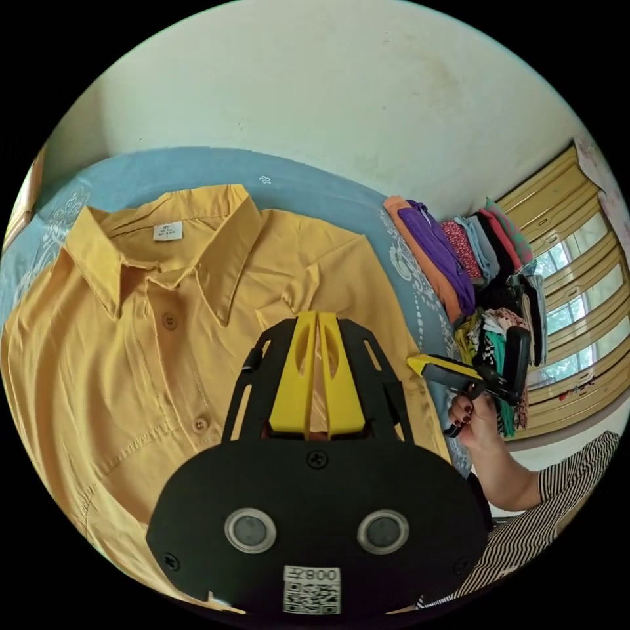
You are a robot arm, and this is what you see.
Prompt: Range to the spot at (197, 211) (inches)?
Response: approx. 7.8 inches

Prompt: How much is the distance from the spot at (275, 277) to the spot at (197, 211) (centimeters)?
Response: approx. 15.1 centimeters

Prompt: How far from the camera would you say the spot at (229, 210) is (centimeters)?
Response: approx. 22.4 centimeters

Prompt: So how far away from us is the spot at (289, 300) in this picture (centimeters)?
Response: approx. 23.8 centimeters

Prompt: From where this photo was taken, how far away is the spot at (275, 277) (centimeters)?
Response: approx. 24.0 centimeters

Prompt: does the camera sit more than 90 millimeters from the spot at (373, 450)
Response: no

